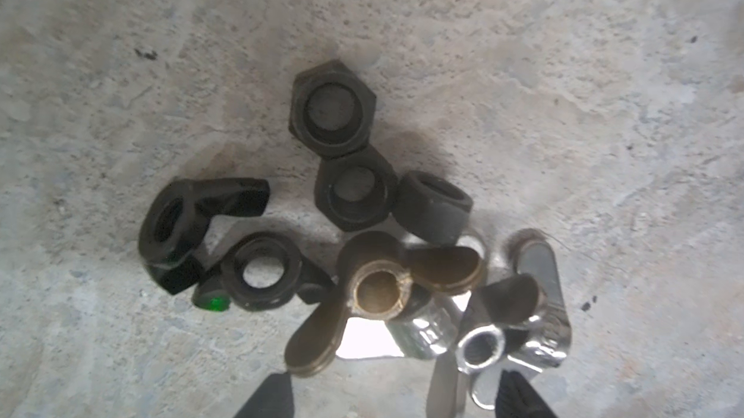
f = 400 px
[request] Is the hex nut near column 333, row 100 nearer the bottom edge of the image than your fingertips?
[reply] No.
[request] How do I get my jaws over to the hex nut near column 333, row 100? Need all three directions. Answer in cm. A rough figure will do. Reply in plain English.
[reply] To get to the hex nut near column 333, row 100: 2 cm left, 5 cm up and 4 cm forward.
